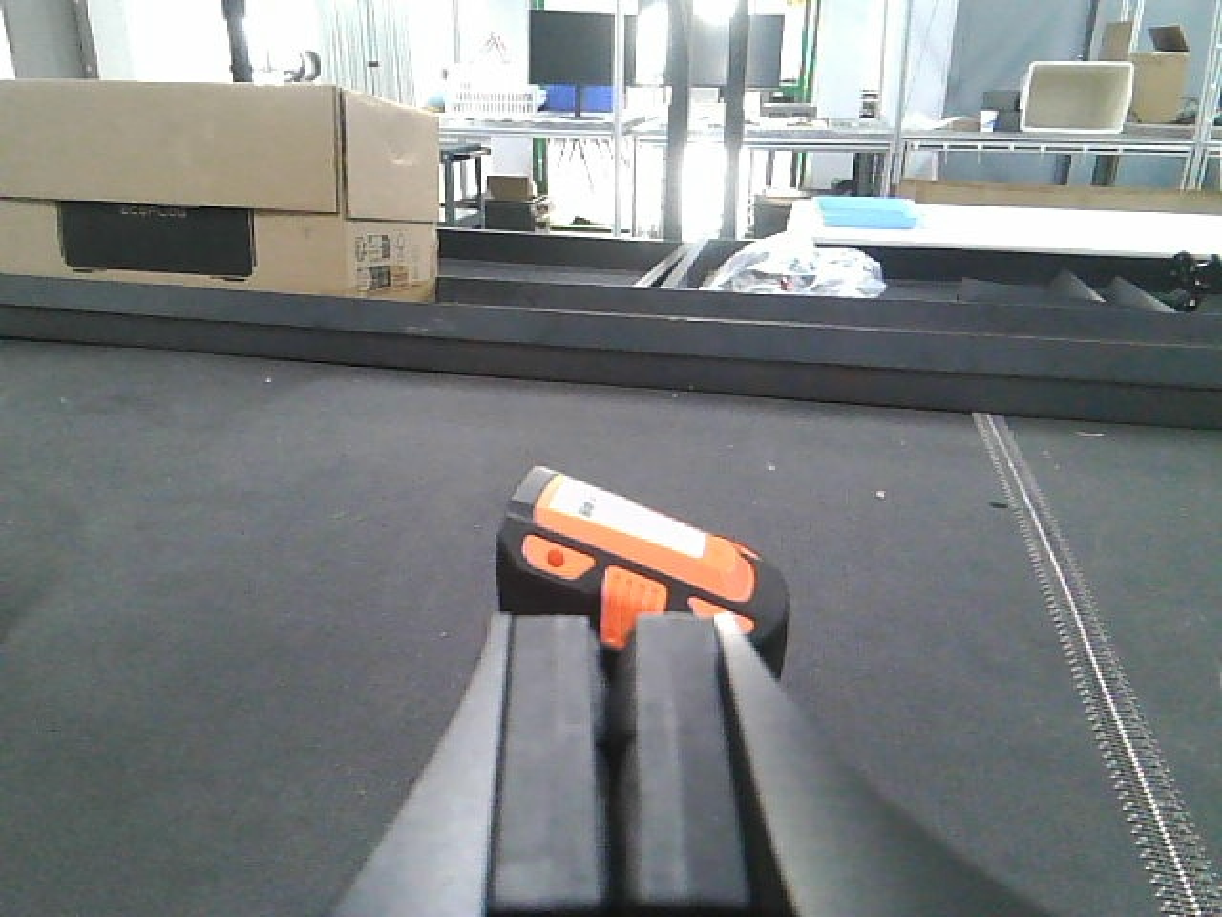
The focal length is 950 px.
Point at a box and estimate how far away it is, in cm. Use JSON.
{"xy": [294, 190], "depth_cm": 103.9}
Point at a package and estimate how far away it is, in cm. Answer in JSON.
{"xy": [783, 262], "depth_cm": 167.0}
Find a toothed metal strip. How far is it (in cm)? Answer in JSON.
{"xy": [1173, 854], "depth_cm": 42.1}
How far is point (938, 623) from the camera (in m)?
0.589
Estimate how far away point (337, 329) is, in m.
1.055
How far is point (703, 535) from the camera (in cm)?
34.5
